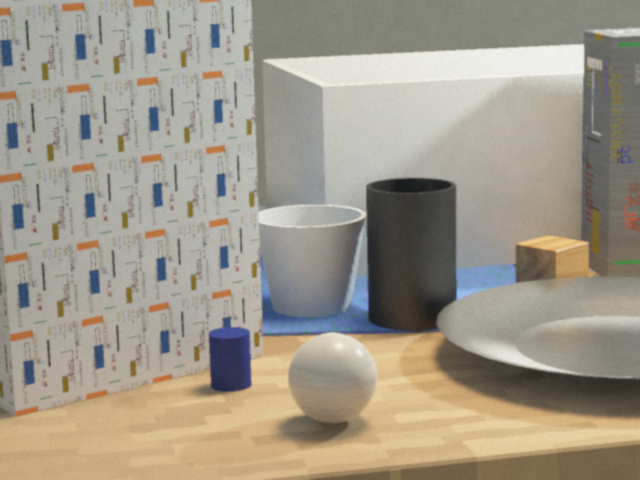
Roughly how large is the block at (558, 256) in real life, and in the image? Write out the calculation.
Physical size ≈ 5.8 cm
Edge pixels: (516, 260), (587, 254)
Size in the image = √((587 − 516)² + (260 − 254)²) = 71 px
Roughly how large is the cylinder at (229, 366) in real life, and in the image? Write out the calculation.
Physical size ≈ 4.4 cm
Edge pixels: (228, 327), (231, 391)
Size in the image = √((231 − 228)² + (391 − 327)²) = 64 px
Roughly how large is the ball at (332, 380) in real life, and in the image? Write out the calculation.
Physical size ≈ 5.5 cm
Edge pixels: (332, 333), (332, 422)
Size in the image = 422 − 333 = 89 px
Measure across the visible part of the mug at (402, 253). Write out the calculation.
Physical size ≈ 6.9 cm
Edge pixels: (367, 254), (456, 253)
Size in the image = √((456 − 367)² + (254 − 253)²) = 89 px
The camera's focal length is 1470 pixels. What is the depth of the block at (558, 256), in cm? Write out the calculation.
Depth = focal length × physical size ÷ size in the image = 1470 × 5.8 ÷ 71 = 120.1 cm
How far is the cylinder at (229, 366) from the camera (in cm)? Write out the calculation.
Depth = focal length × physical size ÷ size in the image = 1470 × 4.4 ÷ 64 = 101.1 cm
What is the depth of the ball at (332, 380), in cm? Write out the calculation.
Depth = focal length × physical size ÷ size in the image = 1470 × 5.5 ÷ 89 = 90.8 cm
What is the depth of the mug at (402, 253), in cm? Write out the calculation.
Depth = focal length × physical size ÷ size in the image = 1470 × 6.9 ÷ 89 = 114.0 cm
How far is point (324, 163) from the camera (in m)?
1.27
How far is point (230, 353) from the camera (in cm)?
99.6
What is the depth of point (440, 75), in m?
1.54
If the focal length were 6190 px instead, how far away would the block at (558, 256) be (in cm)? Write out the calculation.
Depth = focal length × physical size ÷ size in the image = 6190 × 5.8 ÷ 71 = 505.7 cm
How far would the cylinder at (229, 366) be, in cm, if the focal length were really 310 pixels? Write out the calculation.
Depth = focal length × physical size ÷ size in the image = 310 × 4.4 ÷ 64 = 21.3 cm
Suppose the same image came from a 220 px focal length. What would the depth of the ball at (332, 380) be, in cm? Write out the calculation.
Depth = focal length × physical size ÷ size in the image = 220 × 5.5 ÷ 89 = 13.6 cm
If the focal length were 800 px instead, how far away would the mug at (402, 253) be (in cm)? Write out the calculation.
Depth = focal length × physical size ÷ size in the image = 800 × 6.9 ÷ 89 = 62.0 cm
